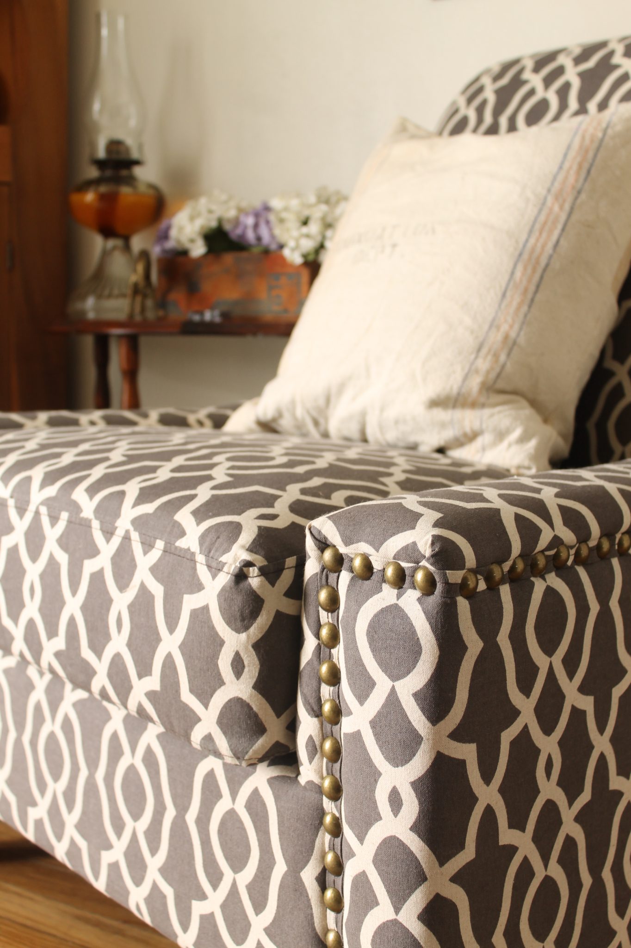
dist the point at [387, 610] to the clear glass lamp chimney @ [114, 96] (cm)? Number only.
136.0
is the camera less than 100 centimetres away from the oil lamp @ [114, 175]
No.
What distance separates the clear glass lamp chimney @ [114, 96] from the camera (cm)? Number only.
226.8
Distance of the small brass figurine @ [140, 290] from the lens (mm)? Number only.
2166
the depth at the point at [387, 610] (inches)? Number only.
45.6
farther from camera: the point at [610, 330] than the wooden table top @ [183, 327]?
No.
